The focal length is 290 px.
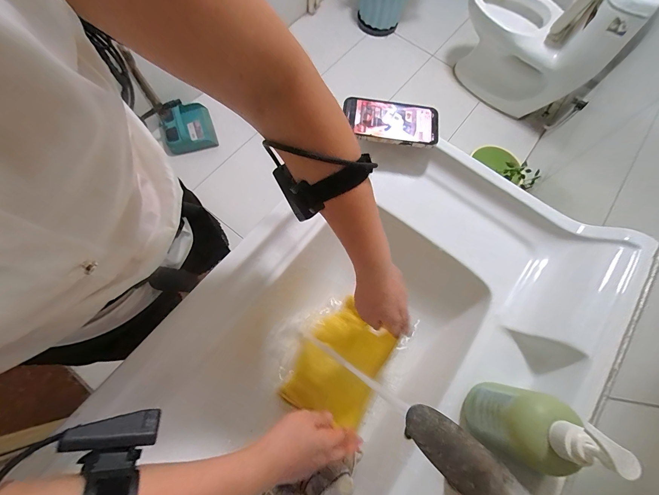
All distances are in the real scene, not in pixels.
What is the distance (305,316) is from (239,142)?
115.7 centimetres

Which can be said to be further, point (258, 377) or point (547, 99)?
point (547, 99)

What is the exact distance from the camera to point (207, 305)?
421 mm

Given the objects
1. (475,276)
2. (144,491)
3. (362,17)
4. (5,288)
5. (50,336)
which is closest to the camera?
(5,288)

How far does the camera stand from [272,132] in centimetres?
26.9

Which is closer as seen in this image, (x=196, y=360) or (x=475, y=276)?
(x=196, y=360)

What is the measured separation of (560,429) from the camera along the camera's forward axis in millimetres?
266

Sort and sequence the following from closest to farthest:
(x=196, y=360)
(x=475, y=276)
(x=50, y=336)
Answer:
1. (x=50, y=336)
2. (x=196, y=360)
3. (x=475, y=276)

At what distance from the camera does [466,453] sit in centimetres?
25.5

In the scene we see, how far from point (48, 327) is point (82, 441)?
4.17 inches

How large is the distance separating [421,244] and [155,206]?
0.389 m

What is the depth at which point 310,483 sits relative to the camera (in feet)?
1.320

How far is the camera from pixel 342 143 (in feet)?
0.869

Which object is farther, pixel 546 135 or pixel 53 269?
pixel 546 135

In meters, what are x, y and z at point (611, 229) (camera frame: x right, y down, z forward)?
(0.411, -0.026, 0.425)

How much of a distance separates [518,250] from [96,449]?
573 mm

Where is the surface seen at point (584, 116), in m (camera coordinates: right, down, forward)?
(1.090, -0.562, 1.248)

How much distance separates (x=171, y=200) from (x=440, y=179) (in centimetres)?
41.6

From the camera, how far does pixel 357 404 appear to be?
1.470ft

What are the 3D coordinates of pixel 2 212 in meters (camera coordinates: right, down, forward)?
(-0.182, -0.020, 0.163)

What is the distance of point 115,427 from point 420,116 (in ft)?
1.871

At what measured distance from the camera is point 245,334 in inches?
18.22

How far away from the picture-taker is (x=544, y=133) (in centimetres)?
143.2
